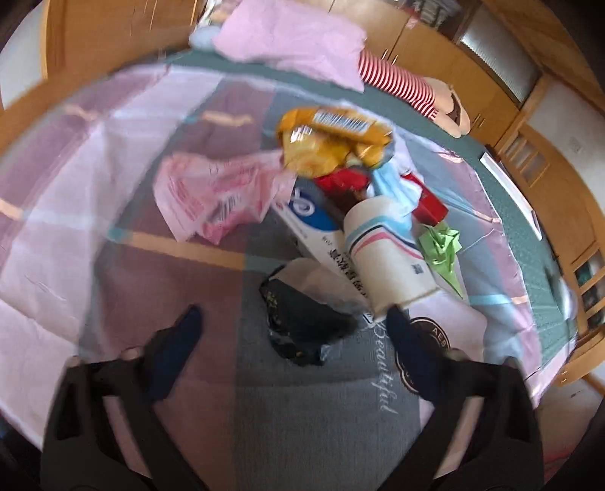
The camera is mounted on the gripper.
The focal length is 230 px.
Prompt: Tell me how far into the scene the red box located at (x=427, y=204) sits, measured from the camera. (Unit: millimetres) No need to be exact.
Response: 274 millimetres.

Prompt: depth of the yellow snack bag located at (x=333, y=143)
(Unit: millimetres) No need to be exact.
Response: 169 millimetres.

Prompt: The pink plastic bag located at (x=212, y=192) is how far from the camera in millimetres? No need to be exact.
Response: 153 millimetres.

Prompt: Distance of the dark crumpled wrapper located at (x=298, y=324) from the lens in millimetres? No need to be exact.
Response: 130 millimetres.

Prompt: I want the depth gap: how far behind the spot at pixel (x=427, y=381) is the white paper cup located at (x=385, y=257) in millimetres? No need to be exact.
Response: 77 millimetres.

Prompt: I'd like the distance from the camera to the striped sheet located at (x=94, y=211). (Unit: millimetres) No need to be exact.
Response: 153 millimetres.

